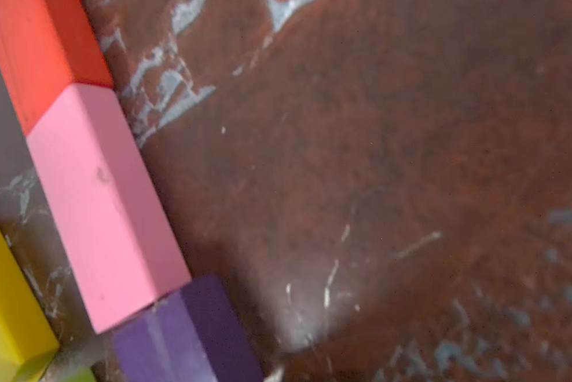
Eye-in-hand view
Depth comparison of the yellow block @ (x=5, y=326) and the purple cube @ (x=183, y=348): the farther is the yellow block.
In reality, the pink bar @ (x=106, y=207) is 31 millimetres wide.
In the real world, the longest dimension of the pink bar @ (x=106, y=207) is about 59 millimetres.
